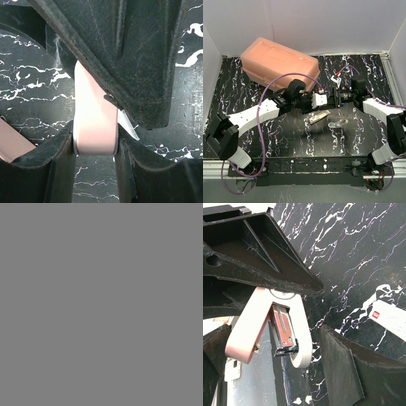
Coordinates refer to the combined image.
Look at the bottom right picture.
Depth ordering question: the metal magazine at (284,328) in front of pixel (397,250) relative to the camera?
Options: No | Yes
Yes

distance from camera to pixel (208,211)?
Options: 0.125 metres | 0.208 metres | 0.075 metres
0.125 metres

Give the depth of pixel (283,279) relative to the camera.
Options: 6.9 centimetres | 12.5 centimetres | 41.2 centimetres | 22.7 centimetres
12.5 centimetres

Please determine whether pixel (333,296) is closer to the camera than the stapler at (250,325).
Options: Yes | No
No

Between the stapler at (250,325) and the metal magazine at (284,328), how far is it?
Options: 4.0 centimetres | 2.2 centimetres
2.2 centimetres

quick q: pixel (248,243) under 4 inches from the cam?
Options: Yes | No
No

